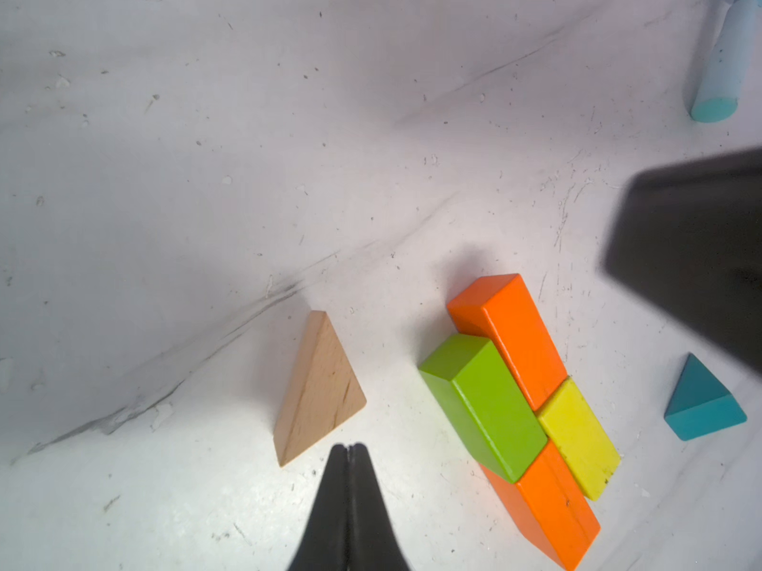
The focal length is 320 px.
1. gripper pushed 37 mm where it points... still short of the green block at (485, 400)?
yes
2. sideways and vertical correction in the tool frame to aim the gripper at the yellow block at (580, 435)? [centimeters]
You'd move 12 cm to the right and 6 cm down.
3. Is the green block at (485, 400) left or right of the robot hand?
That's right.
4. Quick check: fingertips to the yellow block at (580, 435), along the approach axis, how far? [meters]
Still 0.05 m.
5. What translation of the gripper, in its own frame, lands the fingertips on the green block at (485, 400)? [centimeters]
In the end effector's frame, the offset from the fingertips to the green block at (485, 400) is 6 cm to the right, 3 cm down and 5 cm forward.
